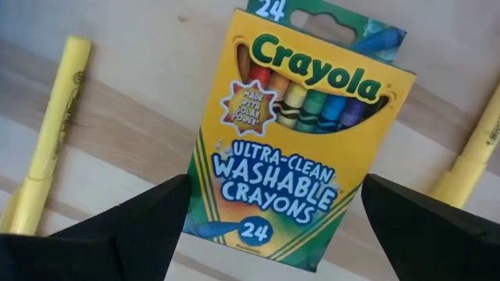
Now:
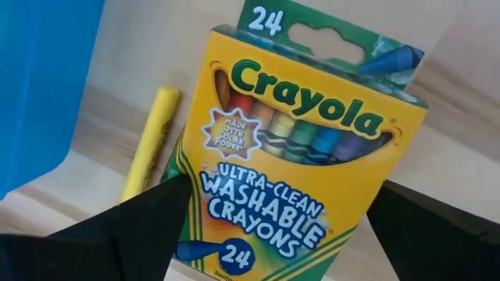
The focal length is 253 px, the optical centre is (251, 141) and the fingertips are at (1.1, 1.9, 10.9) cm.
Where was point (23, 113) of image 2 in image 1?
out of view
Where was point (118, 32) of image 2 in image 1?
out of view
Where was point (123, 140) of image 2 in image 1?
[35, 94]
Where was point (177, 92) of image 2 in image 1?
[89, 42]
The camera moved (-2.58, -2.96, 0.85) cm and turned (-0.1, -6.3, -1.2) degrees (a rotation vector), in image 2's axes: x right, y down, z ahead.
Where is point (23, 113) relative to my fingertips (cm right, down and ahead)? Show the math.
In image 1: out of view, so can't triangulate
Estimated depth ~ 9.1 cm
Right of the camera = (x - centre x) * depth / focal length = (23 - 251) * 9.1 / 253 = -8.2 cm
Down from the camera = (y - centre y) * depth / focal length = (113 - 141) * 9.1 / 253 = -1.0 cm
Offset = (right, down, depth) - fingertips = (-8.2, -1.0, 9.1) - (1.1, 1.9, 10.9) = (-9.3, -2.9, -1.8) cm
Would closing now pinch that exact spot? no
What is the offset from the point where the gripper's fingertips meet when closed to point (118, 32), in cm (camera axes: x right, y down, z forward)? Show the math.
In image 1: out of view, so can't triangulate
Estimated depth ~ 10.7 cm
Right of the camera = (x - centre x) * depth / focal length = (118 - 251) * 10.7 / 253 = -5.6 cm
Down from the camera = (y - centre y) * depth / focal length = (32 - 141) * 10.7 / 253 = -4.6 cm
Offset = (right, down, depth) - fingertips = (-5.6, -4.6, 10.7) - (1.1, 1.9, 10.9) = (-6.7, -6.5, -0.2) cm
Would closing now pinch that exact spot? no
